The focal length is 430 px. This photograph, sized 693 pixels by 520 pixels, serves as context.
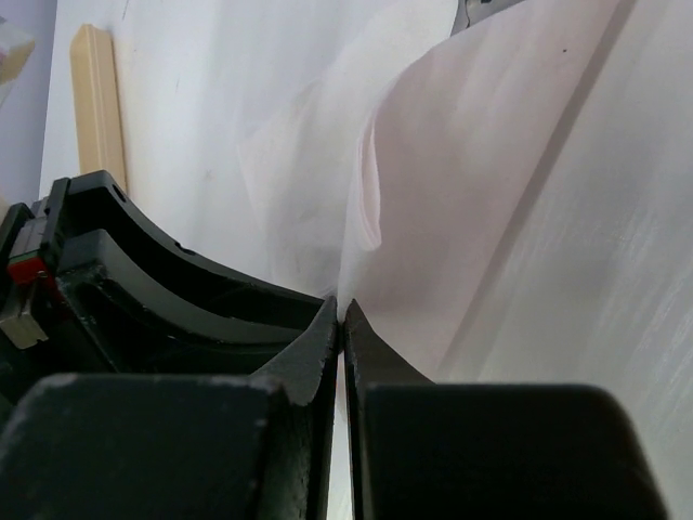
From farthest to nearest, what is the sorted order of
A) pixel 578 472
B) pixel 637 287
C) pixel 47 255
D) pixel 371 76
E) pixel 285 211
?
pixel 285 211 > pixel 371 76 > pixel 637 287 > pixel 47 255 > pixel 578 472

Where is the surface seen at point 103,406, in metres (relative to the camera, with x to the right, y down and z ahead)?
(-0.020, 0.012, 0.034)

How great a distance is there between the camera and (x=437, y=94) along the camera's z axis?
15.9 centimetres

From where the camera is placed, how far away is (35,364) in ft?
0.339

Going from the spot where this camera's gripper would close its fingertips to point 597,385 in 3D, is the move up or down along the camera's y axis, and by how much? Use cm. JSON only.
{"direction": "down", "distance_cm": 2.4}

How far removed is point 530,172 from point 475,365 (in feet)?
0.250

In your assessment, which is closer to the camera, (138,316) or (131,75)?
(138,316)

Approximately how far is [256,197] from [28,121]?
0.471m

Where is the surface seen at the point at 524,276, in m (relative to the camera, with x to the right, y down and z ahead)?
(0.065, 0.006, 0.155)

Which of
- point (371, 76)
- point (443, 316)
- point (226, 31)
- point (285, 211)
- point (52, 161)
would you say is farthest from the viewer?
point (52, 161)

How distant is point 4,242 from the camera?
11.6 centimetres

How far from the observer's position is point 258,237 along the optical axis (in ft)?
0.835

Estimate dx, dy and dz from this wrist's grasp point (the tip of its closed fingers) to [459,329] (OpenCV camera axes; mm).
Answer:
(47, 10, 19)

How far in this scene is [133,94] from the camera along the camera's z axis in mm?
363

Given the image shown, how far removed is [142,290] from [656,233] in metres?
0.155

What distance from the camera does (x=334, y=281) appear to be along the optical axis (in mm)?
216

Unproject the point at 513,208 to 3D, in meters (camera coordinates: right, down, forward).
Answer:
(0.060, -0.018, 0.153)

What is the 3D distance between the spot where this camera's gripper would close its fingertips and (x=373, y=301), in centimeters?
2.5

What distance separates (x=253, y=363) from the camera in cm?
14.0

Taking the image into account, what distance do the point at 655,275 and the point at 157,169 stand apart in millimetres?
330

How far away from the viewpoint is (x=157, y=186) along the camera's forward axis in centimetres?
33.6

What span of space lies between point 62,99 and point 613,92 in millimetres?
560

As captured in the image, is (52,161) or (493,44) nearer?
(493,44)

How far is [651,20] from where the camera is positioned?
131mm

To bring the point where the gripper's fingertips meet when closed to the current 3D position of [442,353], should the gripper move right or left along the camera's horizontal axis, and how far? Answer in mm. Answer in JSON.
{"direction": "right", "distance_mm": 41}

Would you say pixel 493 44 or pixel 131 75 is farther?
pixel 131 75

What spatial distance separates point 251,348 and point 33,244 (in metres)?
0.069
